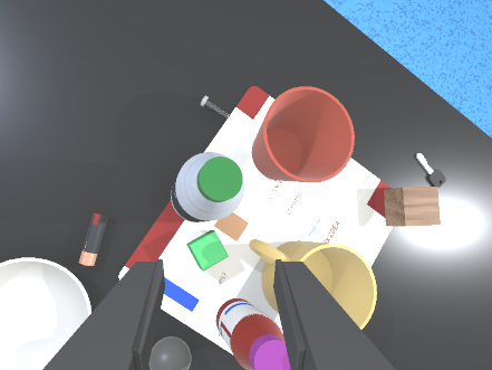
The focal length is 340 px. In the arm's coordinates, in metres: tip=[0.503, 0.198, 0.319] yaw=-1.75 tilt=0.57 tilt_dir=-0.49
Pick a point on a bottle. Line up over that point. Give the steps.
Bottle: pixel (212, 183)
Where the gripper would land: (178, 244)
Error right in the image ≈ 0.012 m
Error up in the image ≈ 0.047 m
Image right, in the arm's axes = (cos(yaw), sin(yaw)) = (cos(-1.75), sin(-1.75)) = (-0.178, -0.984)
Image up, in the arm's axes = (-sin(yaw), cos(yaw)) = (0.984, -0.178)
Move = error right · image right + error up · image up = 0.012 · (-0.178, -0.984) + 0.047 · (0.984, -0.178) = (0.044, -0.020) m
Goal = tip + move = (0.503, 0.198) + (0.044, -0.020) = (0.547, 0.178) m
Distance to move = √(0.044² + (-0.020)²) = 0.048 m
Lined up before moving (within 0.02 m)? 0.048 ≥ 0.02, so no
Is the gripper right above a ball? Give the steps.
Ball: pixel (170, 359)
Where the gripper would land: (178, 244)
Error right in the image ≈ -0.009 m
Error up in the image ≈ -0.100 m
Image right, in the arm's axes = (cos(yaw), sin(yaw)) = (cos(-1.75), sin(-1.75)) = (-0.178, -0.984)
Image up, in the arm's axes = (-sin(yaw), cos(yaw)) = (0.984, -0.178)
Move = error right · image right + error up · image up = -0.009 · (-0.178, -0.984) + (-0.100) · (0.984, -0.178) = (-0.097, 0.027) m
Goal = tip + move = (0.503, 0.198) + (-0.097, 0.027) = (0.406, 0.225) m
Distance to move = √((-0.097)² + 0.027²) = 0.101 m
Lined up (within 0.02 m)? 0.101 ≥ 0.02, so no
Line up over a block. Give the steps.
Block: pixel (208, 249)
Where the gripper would land: (178, 244)
Error right in the image ≈ 0.026 m
Error up in the image ≈ -0.003 m
Image right, in the arm's axes = (cos(yaw), sin(yaw)) = (cos(-1.75), sin(-1.75)) = (-0.178, -0.984)
Image up, in the arm's axes = (-sin(yaw), cos(yaw)) = (0.984, -0.178)
Move = error right · image right + error up · image up = 0.026 · (-0.178, -0.984) + (-0.003) · (0.984, -0.178) = (-0.008, -0.025) m
Goal = tip + move = (0.503, 0.198) + (-0.008, -0.025) = (0.495, 0.173) m
Distance to move = √((-0.008)² + (-0.025)²) = 0.026 m
Lined up before moving (within 0.02 m)? 0.026 ≥ 0.02, so no
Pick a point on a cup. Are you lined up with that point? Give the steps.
Cup: pixel (304, 136)
Where the gripper would land: (178, 244)
Error right in the image ≈ 0.135 m
Error up in the image ≈ 0.117 m
Image right, in the arm's axes = (cos(yaw), sin(yaw)) = (cos(-1.75), sin(-1.75)) = (-0.178, -0.984)
Image up, in the arm's axes = (-sin(yaw), cos(yaw)) = (0.984, -0.178)
Move = error right · image right + error up · image up = 0.135 · (-0.178, -0.984) + 0.117 · (0.984, -0.178) = (0.091, -0.154) m
Goal = tip + move = (0.503, 0.198) + (0.091, -0.154) = (0.594, 0.044) m
Distance to move = √(0.091² + (-0.154)²) = 0.179 m
Lined up (within 0.02 m)? 0.179 ≥ 0.02, so no
